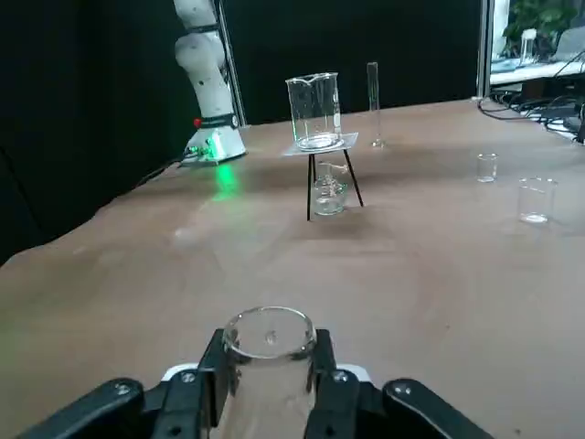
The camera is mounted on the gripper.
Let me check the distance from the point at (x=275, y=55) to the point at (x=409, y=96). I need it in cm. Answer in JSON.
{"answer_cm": 66.3}
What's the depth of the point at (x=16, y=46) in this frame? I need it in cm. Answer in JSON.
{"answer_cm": 80.1}
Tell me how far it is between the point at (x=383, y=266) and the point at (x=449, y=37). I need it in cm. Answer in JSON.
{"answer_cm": 143.8}
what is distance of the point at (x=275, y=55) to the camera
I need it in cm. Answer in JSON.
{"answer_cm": 167.6}
